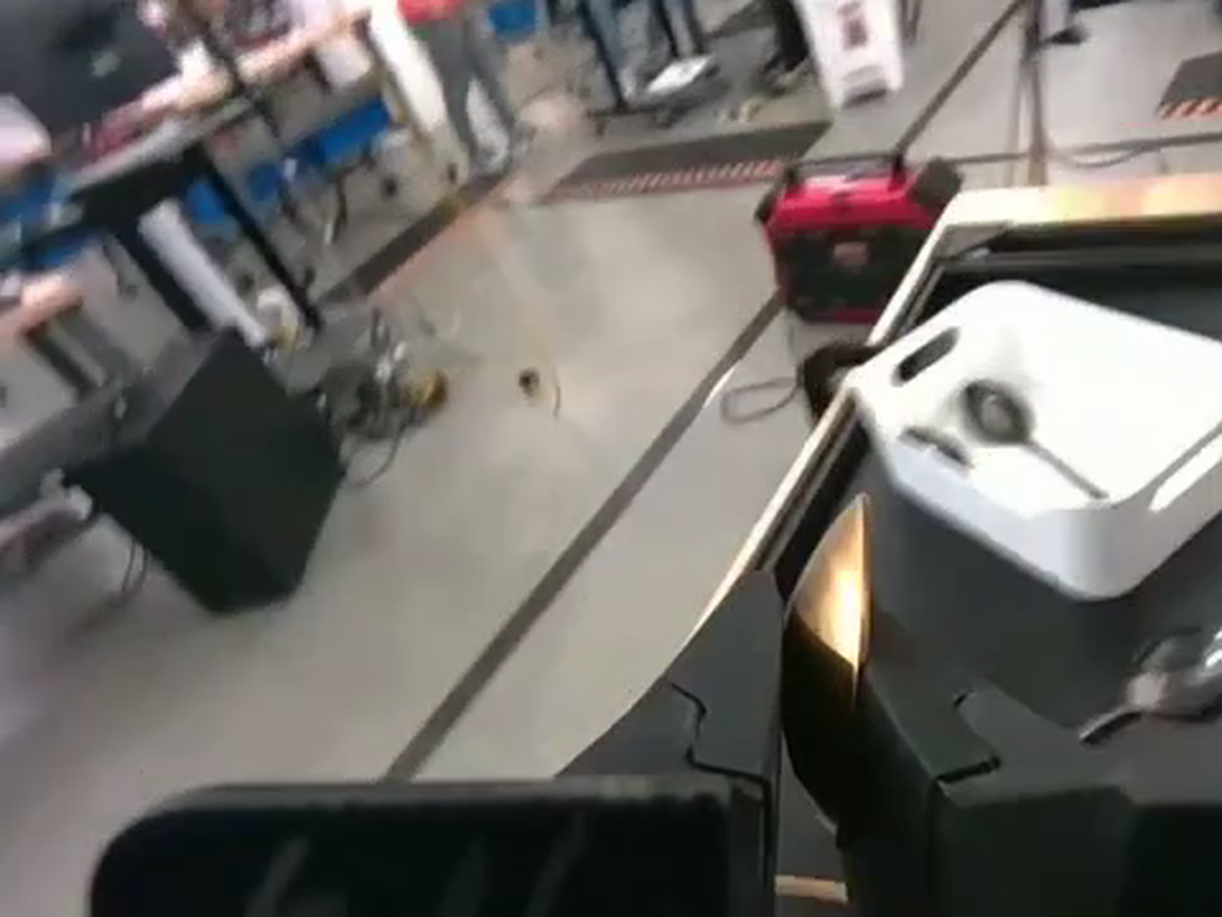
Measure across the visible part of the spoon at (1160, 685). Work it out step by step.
True size ≈ 3.2 cm
Edges: (1151, 648), (1168, 717)
Size in the image = √((1168 − 1151)² + (717 − 648)²) = 71 px
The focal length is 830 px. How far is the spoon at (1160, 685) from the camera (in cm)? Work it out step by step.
Depth = focal length × true size ÷ size in the image = 830 × 3.2 ÷ 71 = 37.4 cm
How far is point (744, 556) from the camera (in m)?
0.53
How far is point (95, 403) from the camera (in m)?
2.18
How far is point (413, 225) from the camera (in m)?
4.27
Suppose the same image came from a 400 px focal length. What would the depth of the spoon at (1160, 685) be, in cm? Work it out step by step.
Depth = focal length × true size ÷ size in the image = 400 × 3.2 ÷ 71 = 18.0 cm
